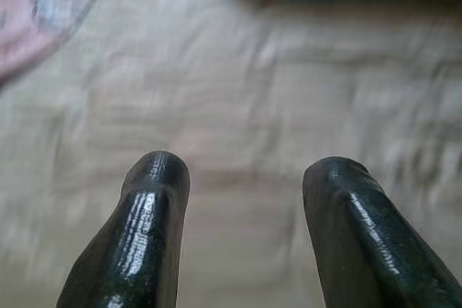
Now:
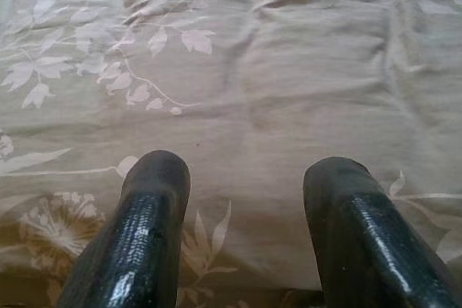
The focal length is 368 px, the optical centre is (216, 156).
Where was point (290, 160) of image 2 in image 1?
out of view
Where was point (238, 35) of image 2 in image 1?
hidden
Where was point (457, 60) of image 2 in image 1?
hidden
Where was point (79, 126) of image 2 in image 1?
out of view
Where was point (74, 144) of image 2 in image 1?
out of view
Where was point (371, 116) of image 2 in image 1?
out of view
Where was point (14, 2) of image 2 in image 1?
out of view
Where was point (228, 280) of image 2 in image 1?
out of view
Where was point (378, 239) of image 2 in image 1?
on the gripper
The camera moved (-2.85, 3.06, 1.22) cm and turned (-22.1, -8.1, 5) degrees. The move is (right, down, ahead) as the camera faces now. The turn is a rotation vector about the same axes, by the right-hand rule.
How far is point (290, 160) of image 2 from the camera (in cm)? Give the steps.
In image 1: out of view, so can't triangulate
Depth ~ 29.5 cm
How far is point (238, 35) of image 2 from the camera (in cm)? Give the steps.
In image 1: hidden, so can't triangulate
Depth ~ 36.0 cm
